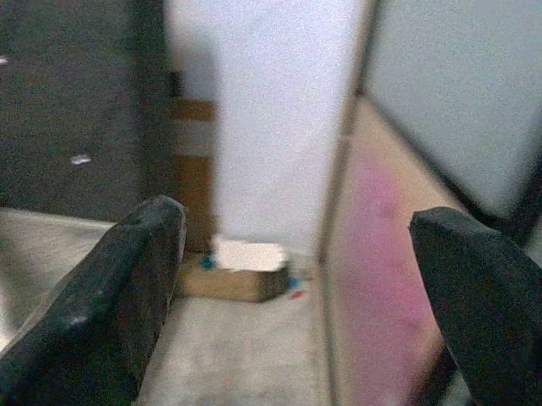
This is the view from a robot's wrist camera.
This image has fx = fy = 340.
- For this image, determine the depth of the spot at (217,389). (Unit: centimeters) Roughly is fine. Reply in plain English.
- The spot at (217,389) is at a depth of 90 cm.
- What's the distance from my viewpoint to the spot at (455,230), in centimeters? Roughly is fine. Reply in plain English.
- The range from the camera to the spot at (455,230) is 8 cm.
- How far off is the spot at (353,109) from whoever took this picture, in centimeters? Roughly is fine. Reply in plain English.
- Along the camera's viewing axis, the spot at (353,109) is 101 cm out.
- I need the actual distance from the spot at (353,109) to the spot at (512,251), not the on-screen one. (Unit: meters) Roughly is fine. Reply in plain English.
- The spot at (512,251) lies at a distance from the spot at (353,109) of about 1.00 m.
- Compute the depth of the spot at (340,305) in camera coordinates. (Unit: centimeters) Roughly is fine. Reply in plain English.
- The range from the camera to the spot at (340,305) is 85 cm.
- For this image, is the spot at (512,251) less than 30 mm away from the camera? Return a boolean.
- False
